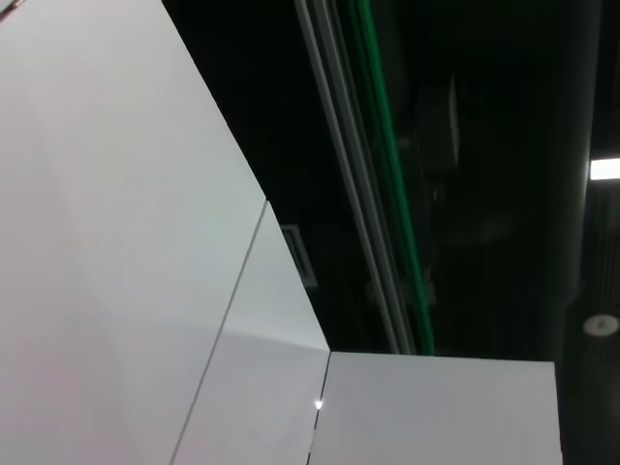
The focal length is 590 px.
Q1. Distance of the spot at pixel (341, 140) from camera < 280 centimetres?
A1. Yes.

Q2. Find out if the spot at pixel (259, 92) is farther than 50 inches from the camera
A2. Yes.

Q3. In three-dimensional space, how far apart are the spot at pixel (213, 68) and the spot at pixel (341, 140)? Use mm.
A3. It comes to 573 millimetres.

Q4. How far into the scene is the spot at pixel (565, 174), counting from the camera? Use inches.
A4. 97.0 inches.

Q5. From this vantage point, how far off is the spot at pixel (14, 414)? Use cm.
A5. It's roughly 40.7 centimetres from the lens.

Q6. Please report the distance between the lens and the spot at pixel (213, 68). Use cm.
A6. Looks like 222.0 centimetres.

